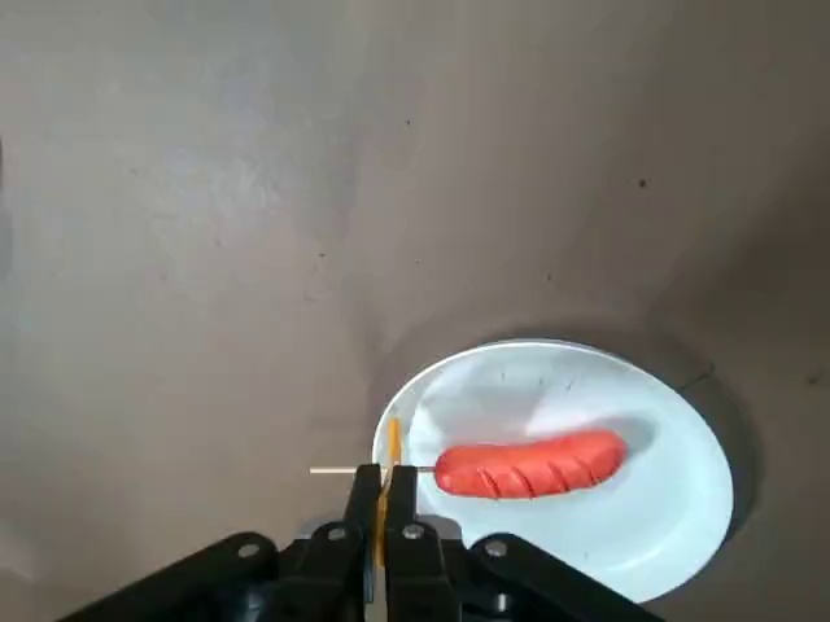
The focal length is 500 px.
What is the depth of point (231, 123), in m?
0.245
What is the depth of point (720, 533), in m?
0.248
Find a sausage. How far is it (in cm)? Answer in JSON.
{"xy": [575, 460], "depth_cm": 25.4}
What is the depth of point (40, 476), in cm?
42.8
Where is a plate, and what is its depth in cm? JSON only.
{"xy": [641, 531], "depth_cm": 27.5}
